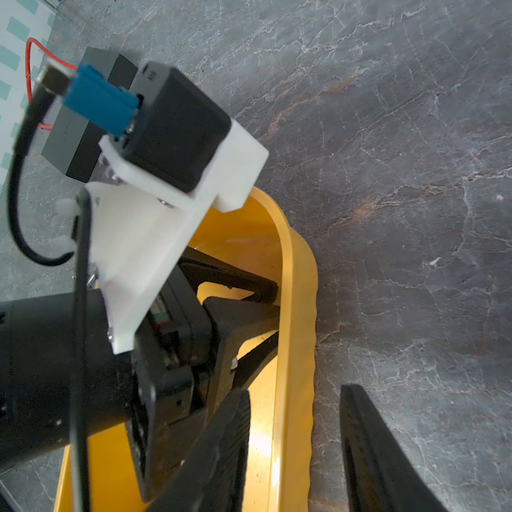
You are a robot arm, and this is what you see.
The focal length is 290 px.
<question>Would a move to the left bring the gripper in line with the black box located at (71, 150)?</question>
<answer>Yes.</answer>
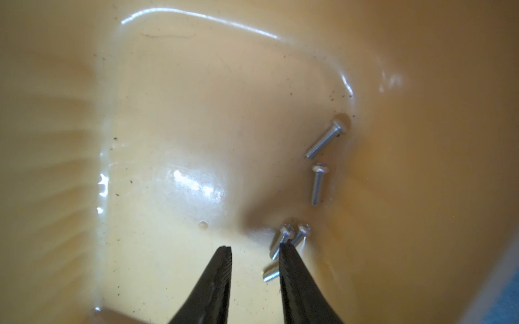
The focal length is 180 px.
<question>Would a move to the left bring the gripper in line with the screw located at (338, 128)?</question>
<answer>No.</answer>
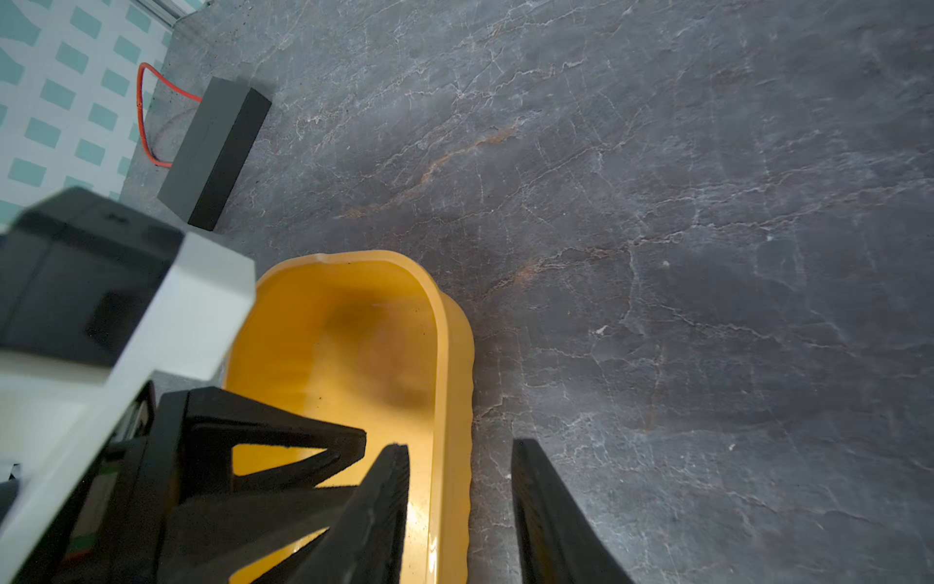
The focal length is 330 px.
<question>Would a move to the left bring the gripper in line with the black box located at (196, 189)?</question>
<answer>Yes.</answer>
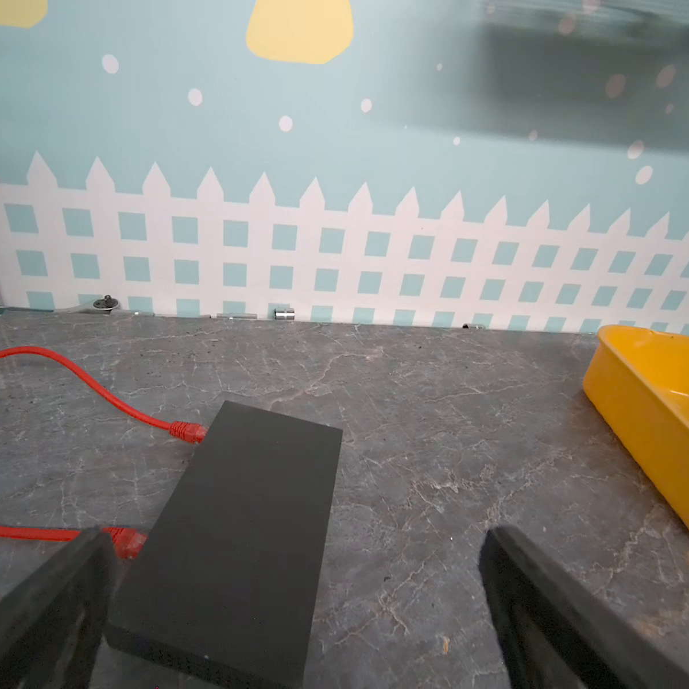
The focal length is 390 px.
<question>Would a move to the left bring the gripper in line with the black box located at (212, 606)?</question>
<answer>Yes.</answer>
